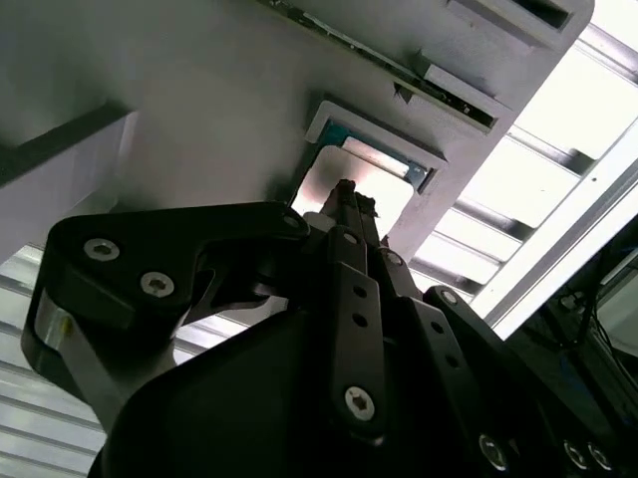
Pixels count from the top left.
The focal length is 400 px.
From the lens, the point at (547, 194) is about 184 mm away.
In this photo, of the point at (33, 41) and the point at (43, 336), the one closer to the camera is the point at (43, 336).
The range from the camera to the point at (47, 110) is 167 mm.
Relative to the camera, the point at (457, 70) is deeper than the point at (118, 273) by 80 mm.
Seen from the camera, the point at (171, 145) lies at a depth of 172 mm.
